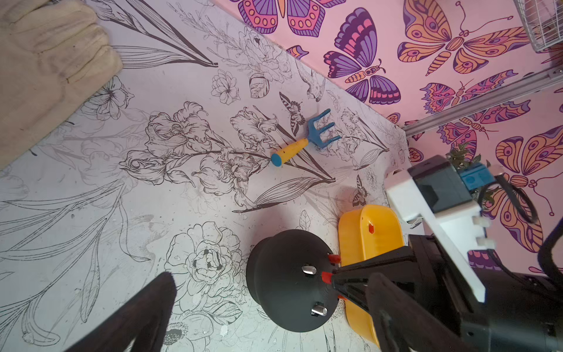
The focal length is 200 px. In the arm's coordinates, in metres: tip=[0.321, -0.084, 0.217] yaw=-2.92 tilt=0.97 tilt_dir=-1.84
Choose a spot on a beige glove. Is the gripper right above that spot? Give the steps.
Beige glove: at (45, 60)
Where the gripper would land: (182, 262)
Gap right in the picture: about -0.174 m
Gap up in the picture: about 0.200 m
Picture right, in the arm's axes = (cos(yaw), sin(yaw)) = (cos(-2.92), sin(-2.92)) = (-0.976, -0.220)
Picture up, in the arm's axes = (-sin(yaw), cos(yaw)) = (0.220, -0.976)
Move = gap right * picture right + gap up * picture up = -0.174 * (-0.976, -0.220) + 0.200 * (0.220, -0.976) = (0.214, -0.157) m
Target = tip + move = (0.321, -0.084) + (0.214, -0.157) = (0.535, -0.241) m
Distance to move = sqrt(0.214^2 + (-0.157)^2) = 0.265 m
Lined up (within 0.02 m)? 0.265 >= 0.02, so no
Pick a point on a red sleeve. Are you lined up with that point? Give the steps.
Red sleeve: at (327, 277)
Where the gripper would land: (182, 262)
Gap right in the picture: about 0.125 m
Gap up in the picture: about -0.014 m
Picture right, in the arm's axes = (cos(yaw), sin(yaw)) = (cos(-2.92), sin(-2.92)) = (-0.976, -0.220)
Picture up, in the arm's axes = (-sin(yaw), cos(yaw)) = (0.220, -0.976)
Move = gap right * picture right + gap up * picture up = 0.125 * (-0.976, -0.220) + (-0.014) * (0.220, -0.976) = (-0.125, -0.014) m
Target = tip + move = (0.321, -0.084) + (-0.125, -0.014) = (0.196, -0.098) m
Distance to move = sqrt((-0.125)^2 + (-0.014)^2) = 0.126 m
Lined up (within 0.02 m)? 0.126 >= 0.02, so no
